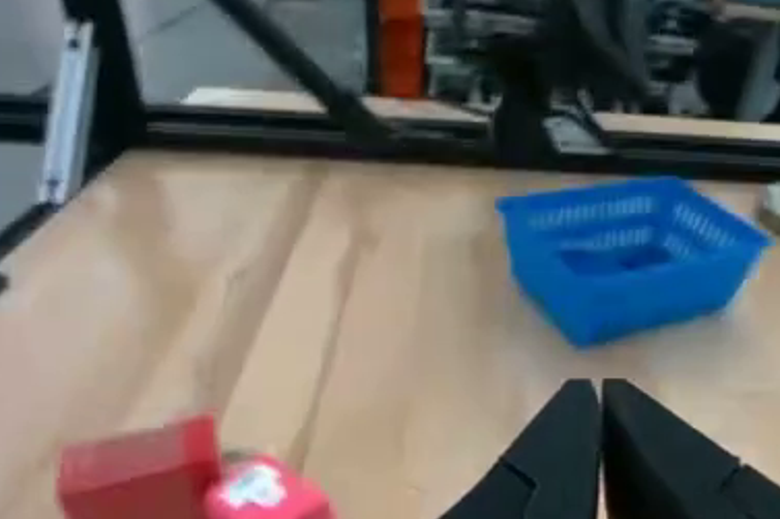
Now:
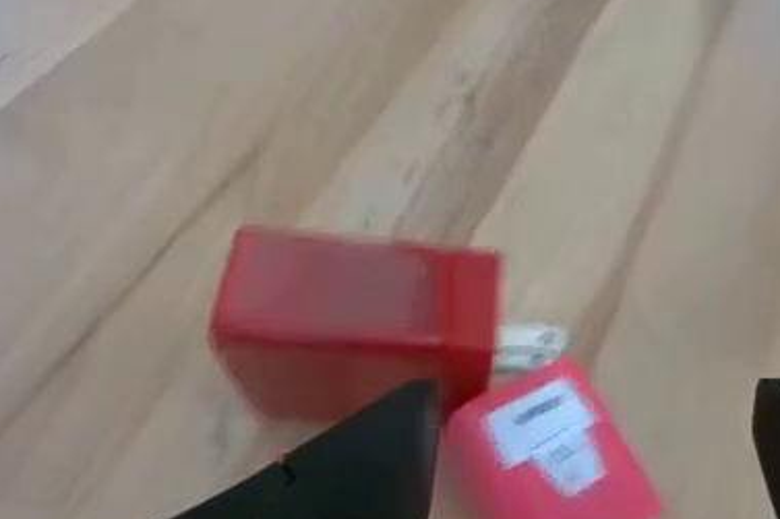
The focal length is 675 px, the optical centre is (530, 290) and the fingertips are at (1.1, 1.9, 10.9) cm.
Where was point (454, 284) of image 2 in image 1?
[186, 436]
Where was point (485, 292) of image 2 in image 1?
[206, 435]
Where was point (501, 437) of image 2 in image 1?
[231, 496]
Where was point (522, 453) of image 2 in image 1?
[243, 499]
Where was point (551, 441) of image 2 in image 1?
[258, 489]
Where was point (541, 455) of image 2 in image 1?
[254, 496]
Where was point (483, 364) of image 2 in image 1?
[211, 467]
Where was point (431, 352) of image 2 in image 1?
[179, 469]
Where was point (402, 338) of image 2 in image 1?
[161, 467]
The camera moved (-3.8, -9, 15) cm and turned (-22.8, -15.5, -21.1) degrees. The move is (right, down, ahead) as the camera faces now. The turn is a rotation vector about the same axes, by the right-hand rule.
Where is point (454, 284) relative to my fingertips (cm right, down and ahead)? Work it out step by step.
Match in image 1: (186, 436)
Lens distortion: small
With the camera's turn undone = (186, 436) rotated by (22.8, 15.5, 21.1) degrees = (406, 74)
Disparity in y = 74 - 284 = -210 px
Pixels from centre = 74 - 290 = -216 px
Depth = (focal length * move down - pixels from centre * move ahead) / disparity = (675 * (-9) - (-216) * 15) / (-210) = (-6075 - (-3240)) / (-210) = -2835 / (-210) = 13.5 cm
Right of the camera = (x - centre x) * depth / focal length = (454 - 530) * 13.5 / 675 = -1.5 cm
Down from the camera = (y - centre y) * depth / focal length = (284 - 290) * 13.5 / 675 = -0.1 cm
From the fingertips = (right, down, depth) - fingertips = (-1.5, -0.1, 13.5) - (1.1, 1.9, 10.9) = (-2.6, -2.0, 2.6) cm
If I closed now, would that point be between the fingertips? no
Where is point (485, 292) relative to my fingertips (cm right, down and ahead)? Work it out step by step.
Match in image 1: (206, 435)
Lens distortion: small
With the camera's turn undone = (206, 435) rotated by (22.8, 15.5, 21.1) degrees = (423, 79)
Disparity in y = 79 - 292 = -213 px
Pixels from centre = 79 - 290 = -211 px
Depth = (focal length * move down - pixels from centre * move ahead) / disparity = (675 * (-9) - (-211) * 15) / (-213) = (-6075 - (-3165)) / (-213) = -2910 / (-213) = 13.7 cm
Right of the camera = (x - centre x) * depth / focal length = (485 - 530) * 13.7 / 675 = -0.9 cm
Down from the camera = (y - centre y) * depth / focal length = (292 - 290) * 13.7 / 675 = 0.0 cm
From the fingertips = (right, down, depth) - fingertips = (-0.9, 0.0, 13.7) - (1.1, 1.9, 10.9) = (-2.0, -1.9, 2.8) cm
If I closed now, would that point be between the fingertips? no
